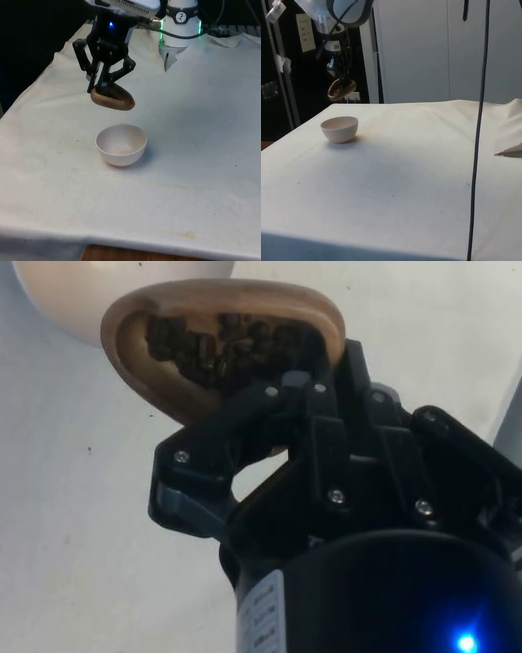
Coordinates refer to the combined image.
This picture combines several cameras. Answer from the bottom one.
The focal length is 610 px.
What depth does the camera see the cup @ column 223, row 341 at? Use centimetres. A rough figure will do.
21 cm
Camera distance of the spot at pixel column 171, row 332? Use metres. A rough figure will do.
0.21 m
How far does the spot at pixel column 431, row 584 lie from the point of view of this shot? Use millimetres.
112 mm
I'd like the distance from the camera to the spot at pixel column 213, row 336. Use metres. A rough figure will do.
0.21 m
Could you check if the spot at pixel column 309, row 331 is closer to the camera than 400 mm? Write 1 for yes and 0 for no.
1
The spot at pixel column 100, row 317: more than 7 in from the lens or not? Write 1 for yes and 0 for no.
1
